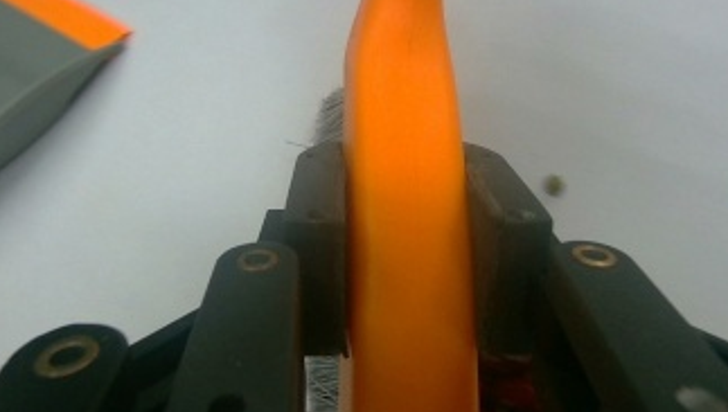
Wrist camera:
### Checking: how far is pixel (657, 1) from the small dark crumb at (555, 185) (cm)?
7.0

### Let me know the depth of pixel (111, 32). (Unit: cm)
19.3

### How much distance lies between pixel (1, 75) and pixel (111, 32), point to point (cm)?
5.1

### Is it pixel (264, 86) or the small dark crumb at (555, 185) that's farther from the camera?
pixel (264, 86)

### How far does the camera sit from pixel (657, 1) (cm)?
15.3

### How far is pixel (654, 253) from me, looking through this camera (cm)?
13.5

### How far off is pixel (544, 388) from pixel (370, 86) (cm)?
5.5

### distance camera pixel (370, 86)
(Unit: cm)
8.3

